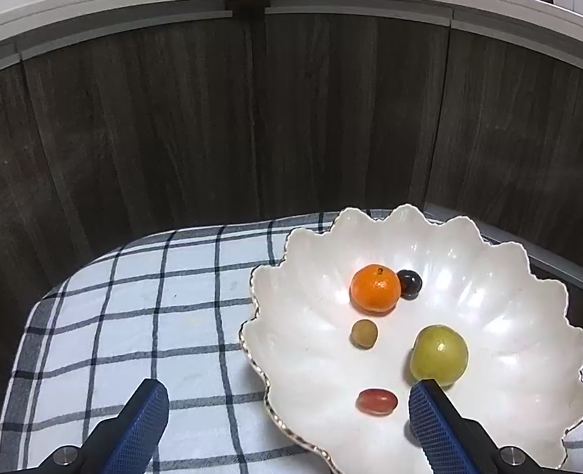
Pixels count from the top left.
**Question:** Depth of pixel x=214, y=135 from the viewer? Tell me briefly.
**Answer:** Pixel x=214, y=135 sits about 671 mm away.

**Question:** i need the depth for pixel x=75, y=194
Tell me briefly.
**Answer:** The depth is 461 mm.

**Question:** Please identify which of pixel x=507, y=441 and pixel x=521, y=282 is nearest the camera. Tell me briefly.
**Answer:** Pixel x=507, y=441, by the look of it.

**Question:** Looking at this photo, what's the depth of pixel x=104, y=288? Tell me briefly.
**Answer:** Maybe 353 mm.

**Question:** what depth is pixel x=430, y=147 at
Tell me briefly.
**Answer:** I'd say 552 mm.

